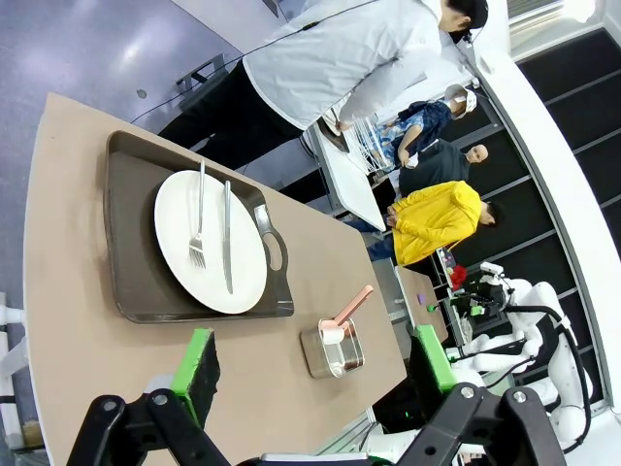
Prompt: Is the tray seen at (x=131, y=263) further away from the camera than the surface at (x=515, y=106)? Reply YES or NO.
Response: NO.

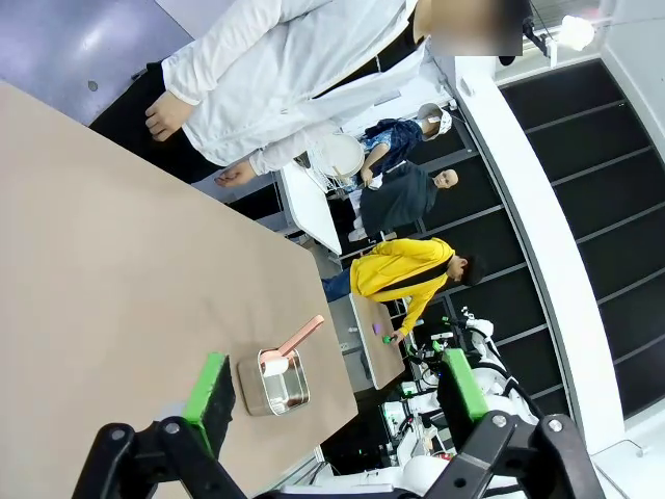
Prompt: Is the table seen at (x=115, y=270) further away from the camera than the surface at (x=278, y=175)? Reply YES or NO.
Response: NO.

